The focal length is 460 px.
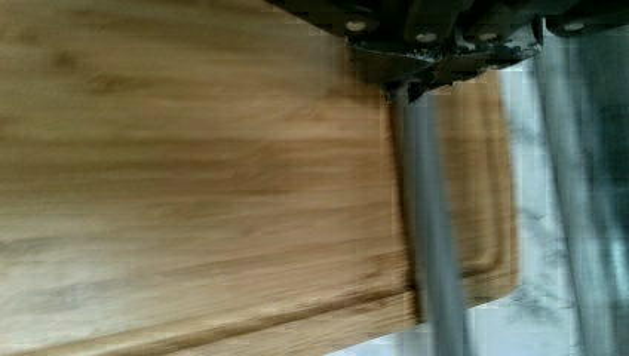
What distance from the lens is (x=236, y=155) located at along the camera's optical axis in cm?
17.0

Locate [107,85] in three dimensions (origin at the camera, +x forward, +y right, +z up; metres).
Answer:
(0.151, -0.070, 0.029)

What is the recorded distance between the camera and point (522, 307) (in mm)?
271

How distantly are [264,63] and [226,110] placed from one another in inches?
1.08

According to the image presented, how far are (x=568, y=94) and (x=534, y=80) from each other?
3.2 centimetres

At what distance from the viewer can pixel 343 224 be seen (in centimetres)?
18.9

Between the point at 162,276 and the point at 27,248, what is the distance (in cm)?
3.9

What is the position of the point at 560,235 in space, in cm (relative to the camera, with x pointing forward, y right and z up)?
(30.2, 15.7, -4.1)

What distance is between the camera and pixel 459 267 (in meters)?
0.198

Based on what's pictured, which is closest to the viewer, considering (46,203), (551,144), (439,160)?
(46,203)

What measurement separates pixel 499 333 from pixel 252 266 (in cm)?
16.2

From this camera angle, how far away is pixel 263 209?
172 mm

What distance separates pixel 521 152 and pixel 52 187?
10.41 inches

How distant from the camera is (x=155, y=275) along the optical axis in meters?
0.148

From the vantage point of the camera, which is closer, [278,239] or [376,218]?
[278,239]

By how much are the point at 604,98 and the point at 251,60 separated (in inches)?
10.29

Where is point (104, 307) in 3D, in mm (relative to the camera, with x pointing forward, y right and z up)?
(140, -66, -41)

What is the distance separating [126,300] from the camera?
0.470 ft

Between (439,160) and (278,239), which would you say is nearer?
(278,239)

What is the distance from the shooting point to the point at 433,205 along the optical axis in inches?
7.72

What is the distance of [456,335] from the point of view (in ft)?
0.618

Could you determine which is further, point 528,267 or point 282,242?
point 528,267

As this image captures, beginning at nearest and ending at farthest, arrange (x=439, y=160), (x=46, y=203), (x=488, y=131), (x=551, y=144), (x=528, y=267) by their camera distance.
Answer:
(x=46, y=203), (x=439, y=160), (x=488, y=131), (x=528, y=267), (x=551, y=144)
